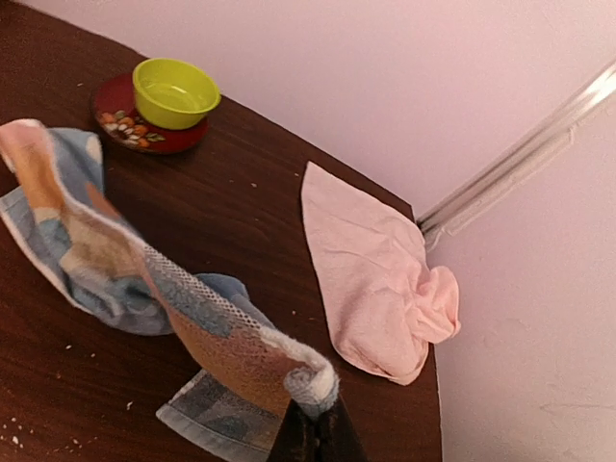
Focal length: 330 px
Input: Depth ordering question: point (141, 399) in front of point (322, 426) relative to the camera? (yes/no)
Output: no
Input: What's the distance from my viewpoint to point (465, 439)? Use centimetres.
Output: 38.6 centimeters
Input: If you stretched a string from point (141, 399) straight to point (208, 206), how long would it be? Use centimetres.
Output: 21.9 centimeters
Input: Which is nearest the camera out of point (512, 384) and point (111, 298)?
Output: point (111, 298)
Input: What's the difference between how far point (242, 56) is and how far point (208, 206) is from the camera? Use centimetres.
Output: 8.2 centimeters
